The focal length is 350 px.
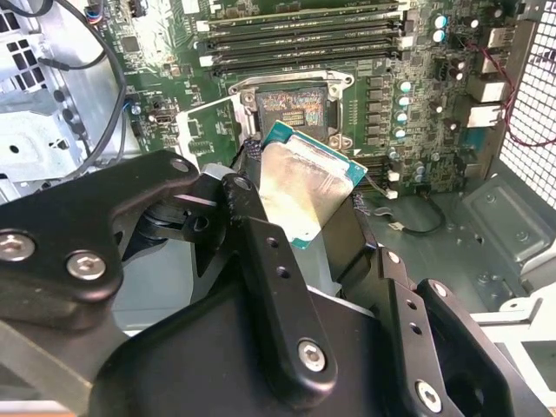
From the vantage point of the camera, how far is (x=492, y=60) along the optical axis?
238mm

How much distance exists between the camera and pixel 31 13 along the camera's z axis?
243 millimetres

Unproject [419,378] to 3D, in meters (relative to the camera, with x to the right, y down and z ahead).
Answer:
(0.029, 0.035, 0.069)

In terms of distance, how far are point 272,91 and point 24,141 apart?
180 millimetres

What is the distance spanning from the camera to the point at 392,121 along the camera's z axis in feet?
0.977

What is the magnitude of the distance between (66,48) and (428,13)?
286 mm

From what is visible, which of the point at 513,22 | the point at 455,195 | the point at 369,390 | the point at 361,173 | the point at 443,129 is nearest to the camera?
the point at 369,390

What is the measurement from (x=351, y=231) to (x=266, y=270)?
67mm

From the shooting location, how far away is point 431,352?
78mm

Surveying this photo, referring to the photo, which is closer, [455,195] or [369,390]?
[369,390]

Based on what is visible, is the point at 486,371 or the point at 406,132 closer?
the point at 486,371

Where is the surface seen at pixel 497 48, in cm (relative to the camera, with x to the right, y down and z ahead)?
(16.1, -11.6, 24.9)

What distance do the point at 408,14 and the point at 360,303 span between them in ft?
0.750

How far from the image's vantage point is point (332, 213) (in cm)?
15.4

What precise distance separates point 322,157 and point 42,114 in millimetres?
188

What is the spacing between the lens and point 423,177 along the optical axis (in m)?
0.330

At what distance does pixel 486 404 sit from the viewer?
0.265ft

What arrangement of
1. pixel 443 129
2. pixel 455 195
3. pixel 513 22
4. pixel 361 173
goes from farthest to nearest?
pixel 455 195, pixel 443 129, pixel 513 22, pixel 361 173

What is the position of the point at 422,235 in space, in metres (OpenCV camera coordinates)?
(0.127, 0.025, 0.298)

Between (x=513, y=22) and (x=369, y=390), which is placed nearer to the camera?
(x=369, y=390)

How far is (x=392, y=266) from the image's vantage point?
11.3 cm

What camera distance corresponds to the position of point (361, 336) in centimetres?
8.2

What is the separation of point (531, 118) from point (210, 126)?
0.244 metres
